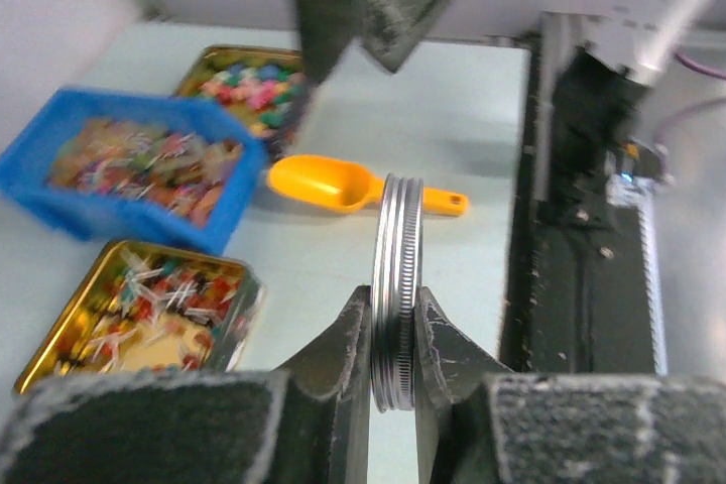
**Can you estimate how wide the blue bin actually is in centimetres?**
16.7 cm

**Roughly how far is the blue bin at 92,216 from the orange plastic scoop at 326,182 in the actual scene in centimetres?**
25.0 cm

